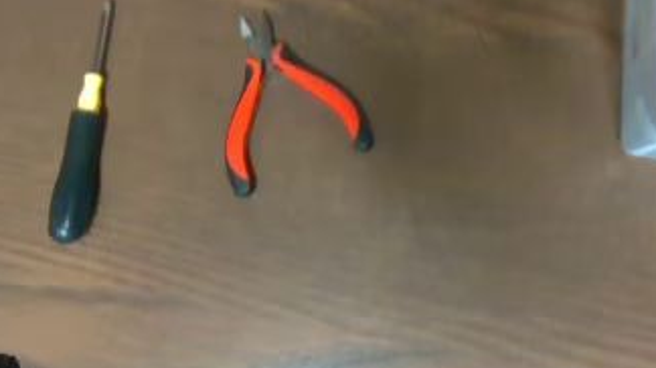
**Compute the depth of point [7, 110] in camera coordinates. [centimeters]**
approx. 40.4 cm

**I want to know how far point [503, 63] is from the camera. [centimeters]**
approx. 37.8 cm

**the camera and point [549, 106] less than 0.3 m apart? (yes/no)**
no

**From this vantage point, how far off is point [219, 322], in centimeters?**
approx. 36.8 cm

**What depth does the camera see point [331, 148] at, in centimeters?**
approx. 37.9 cm

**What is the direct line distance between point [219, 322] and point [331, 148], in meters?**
approx. 0.115 m

